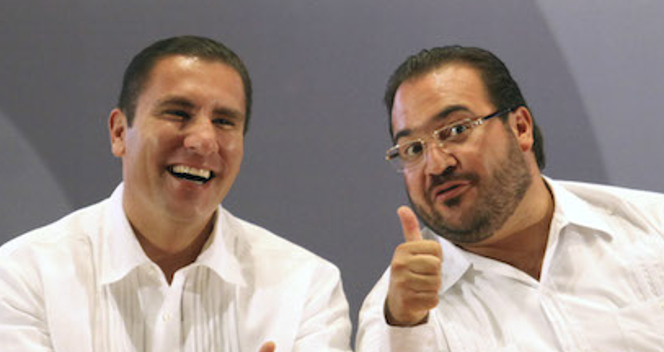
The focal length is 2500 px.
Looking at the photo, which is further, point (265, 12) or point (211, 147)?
point (265, 12)

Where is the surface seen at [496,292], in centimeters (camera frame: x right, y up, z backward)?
(44, -31, -673)

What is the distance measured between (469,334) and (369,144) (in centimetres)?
136

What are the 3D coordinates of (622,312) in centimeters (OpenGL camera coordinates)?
(77, -36, -664)

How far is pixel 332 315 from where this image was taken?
6.56 meters

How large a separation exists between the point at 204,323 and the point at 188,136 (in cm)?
50

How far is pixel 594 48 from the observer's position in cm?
783

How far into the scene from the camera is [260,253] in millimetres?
6844

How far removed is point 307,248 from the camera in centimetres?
771

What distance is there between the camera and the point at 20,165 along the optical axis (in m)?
7.64

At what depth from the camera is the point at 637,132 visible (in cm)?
781

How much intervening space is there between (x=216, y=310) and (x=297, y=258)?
0.32 meters

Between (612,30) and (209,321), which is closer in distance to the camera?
(209,321)

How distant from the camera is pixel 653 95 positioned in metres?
7.81

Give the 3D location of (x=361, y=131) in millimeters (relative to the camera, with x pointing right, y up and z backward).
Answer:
(91, 140, -7789)

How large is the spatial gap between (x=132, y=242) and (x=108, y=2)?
139 centimetres

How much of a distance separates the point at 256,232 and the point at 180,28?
0.99 m

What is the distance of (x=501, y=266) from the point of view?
674cm

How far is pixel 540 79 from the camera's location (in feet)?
25.5

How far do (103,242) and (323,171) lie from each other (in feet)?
3.93
